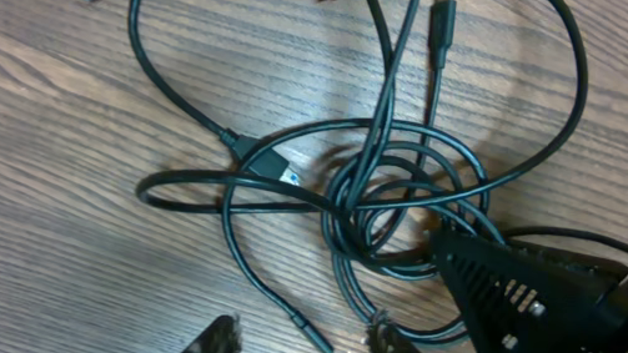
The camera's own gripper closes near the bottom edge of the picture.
What planar nudge makes the fingers point straight at the small plug at pixel column 442, row 9?
7 cm to the right and 7 cm up should do it.

How far to go forward till I'm level with the small plug at pixel column 442, row 9?
The small plug at pixel column 442, row 9 is 16 cm ahead.

